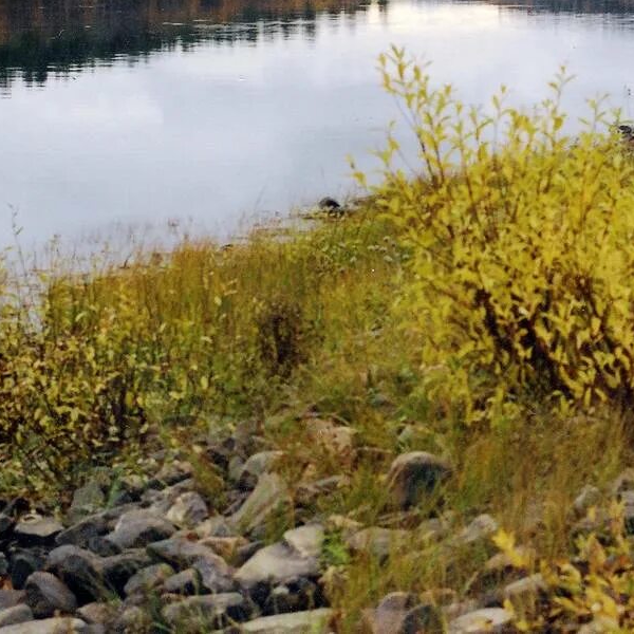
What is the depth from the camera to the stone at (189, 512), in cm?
693.4
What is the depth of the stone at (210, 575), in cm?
586.3
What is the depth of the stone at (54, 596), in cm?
623.0
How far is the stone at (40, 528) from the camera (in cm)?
718.8
